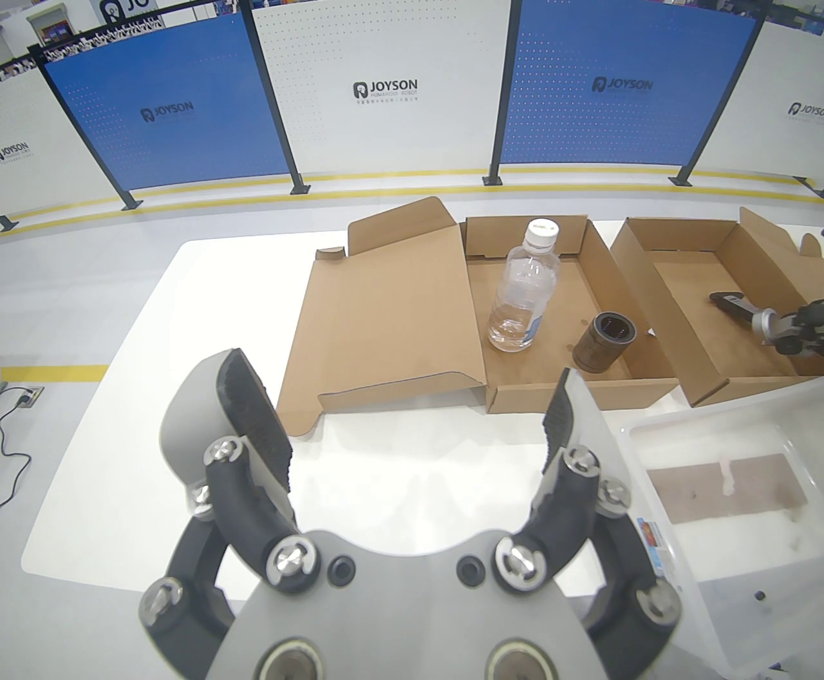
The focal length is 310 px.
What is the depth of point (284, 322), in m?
0.493
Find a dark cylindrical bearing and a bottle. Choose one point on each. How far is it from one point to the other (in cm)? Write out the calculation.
Dark cylindrical bearing: at (610, 331), depth: about 38.4 cm
Bottle: at (530, 275), depth: about 32.5 cm
Difference across the image: about 13.9 cm
Depth difference = 38.4 - 32.5 = 5.9 cm
Distance = sqrt(difference across the image^2 + depth difference^2) = sqrt(13.9^2 + 5.9^2) = 15.1 cm
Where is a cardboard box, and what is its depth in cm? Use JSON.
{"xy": [671, 263], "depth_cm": 52.5}
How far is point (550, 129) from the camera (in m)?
2.029
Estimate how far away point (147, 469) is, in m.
0.370
